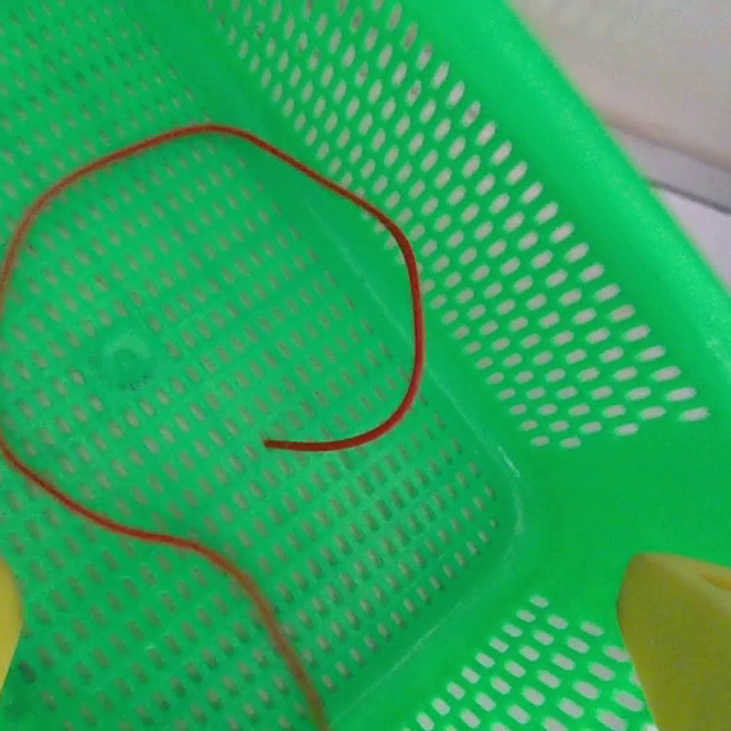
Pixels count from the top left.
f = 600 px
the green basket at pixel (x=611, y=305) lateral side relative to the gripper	Right
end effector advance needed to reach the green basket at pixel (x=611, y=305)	0.094 m
